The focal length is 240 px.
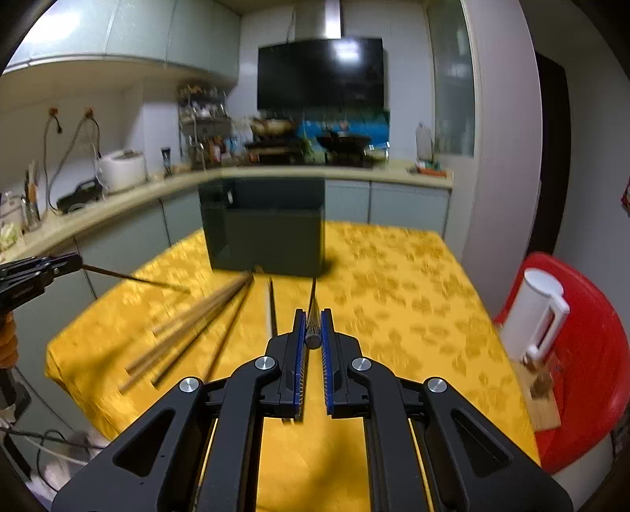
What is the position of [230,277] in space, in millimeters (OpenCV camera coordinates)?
(-145, 33, 414)

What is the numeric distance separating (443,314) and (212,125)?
176.5cm

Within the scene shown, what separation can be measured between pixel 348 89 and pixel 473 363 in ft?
5.042

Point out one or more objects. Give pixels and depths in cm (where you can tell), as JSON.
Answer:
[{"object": "dark green utensil holder", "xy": [268, 240], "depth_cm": 38.4}, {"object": "white jug", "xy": [536, 315]}, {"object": "red chair", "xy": [591, 355]}, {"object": "dark chopstick", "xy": [313, 335]}]

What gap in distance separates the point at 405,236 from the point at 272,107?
4.380 feet

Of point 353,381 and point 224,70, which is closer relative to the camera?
point 353,381

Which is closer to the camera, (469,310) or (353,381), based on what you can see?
(353,381)

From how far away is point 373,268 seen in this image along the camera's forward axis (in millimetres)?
438

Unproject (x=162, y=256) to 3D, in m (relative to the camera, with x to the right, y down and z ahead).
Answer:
(-0.349, -0.004, 0.487)

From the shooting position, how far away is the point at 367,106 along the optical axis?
1.250 meters

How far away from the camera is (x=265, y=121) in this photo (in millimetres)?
1196

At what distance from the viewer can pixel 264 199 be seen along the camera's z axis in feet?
1.309

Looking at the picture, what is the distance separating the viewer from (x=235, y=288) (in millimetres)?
375

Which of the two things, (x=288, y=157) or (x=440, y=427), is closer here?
(x=440, y=427)

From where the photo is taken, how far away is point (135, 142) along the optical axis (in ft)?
3.333

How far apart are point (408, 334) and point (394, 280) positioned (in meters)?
0.132

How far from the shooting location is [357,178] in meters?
1.061

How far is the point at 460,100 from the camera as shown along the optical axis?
754mm
